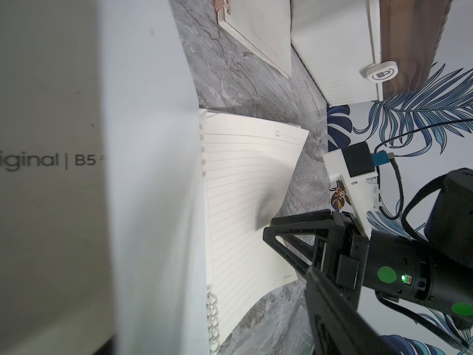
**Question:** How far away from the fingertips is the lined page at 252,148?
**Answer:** 0.164 m.

